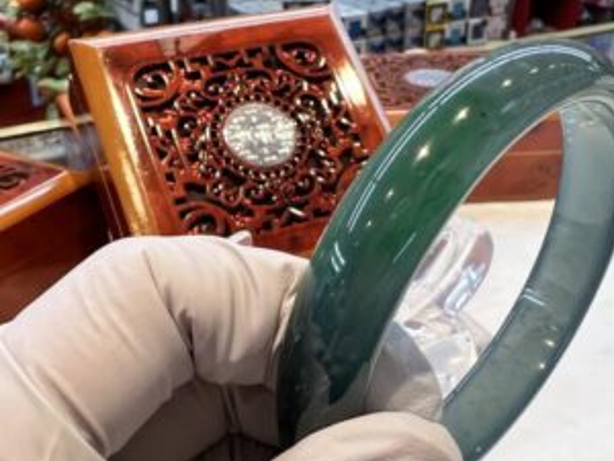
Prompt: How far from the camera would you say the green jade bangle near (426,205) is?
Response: 17.6 cm

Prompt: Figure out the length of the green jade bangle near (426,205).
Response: 7.0 cm

